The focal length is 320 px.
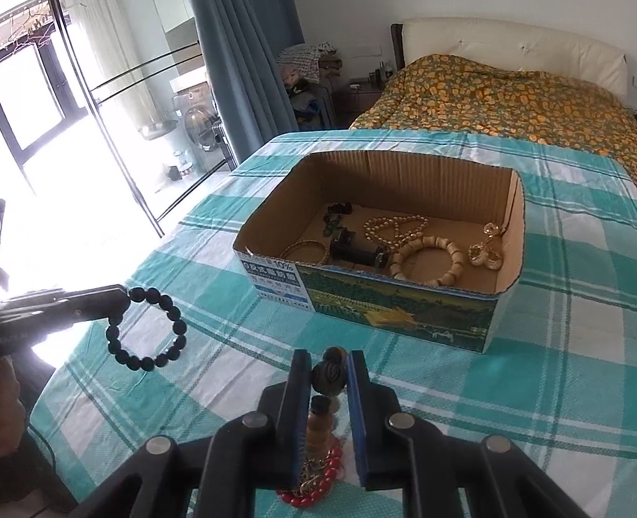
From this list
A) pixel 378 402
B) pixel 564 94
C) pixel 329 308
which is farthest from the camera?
pixel 564 94

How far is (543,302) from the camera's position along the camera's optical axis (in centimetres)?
28.0

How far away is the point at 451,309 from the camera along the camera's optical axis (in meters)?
0.241

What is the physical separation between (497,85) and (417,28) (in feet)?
2.356

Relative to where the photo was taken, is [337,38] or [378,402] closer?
[378,402]

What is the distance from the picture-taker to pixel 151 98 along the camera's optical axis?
8.448ft

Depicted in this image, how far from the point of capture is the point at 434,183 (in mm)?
384

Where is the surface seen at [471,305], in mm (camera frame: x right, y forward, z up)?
(121, 227, -36)

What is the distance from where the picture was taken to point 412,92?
67.52 inches

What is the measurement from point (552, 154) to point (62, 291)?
2.576 ft

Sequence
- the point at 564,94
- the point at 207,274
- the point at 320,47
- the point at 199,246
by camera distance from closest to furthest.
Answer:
the point at 207,274 → the point at 199,246 → the point at 564,94 → the point at 320,47

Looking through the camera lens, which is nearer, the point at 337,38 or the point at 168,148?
the point at 337,38

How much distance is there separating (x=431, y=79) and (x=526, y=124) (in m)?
0.706

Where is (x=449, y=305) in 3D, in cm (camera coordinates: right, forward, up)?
(10.6, 23.9, -3.7)

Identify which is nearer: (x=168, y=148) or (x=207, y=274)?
(x=207, y=274)

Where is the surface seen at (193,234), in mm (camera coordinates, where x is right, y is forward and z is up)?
(-229, 547, 47)

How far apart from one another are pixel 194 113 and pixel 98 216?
48.49 inches

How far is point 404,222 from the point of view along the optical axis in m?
0.425

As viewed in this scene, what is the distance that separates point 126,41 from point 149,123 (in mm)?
936

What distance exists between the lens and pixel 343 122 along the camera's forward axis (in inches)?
95.30

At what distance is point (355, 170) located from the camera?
0.432m

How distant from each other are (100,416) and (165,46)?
3.067m

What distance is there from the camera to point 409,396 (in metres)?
0.256
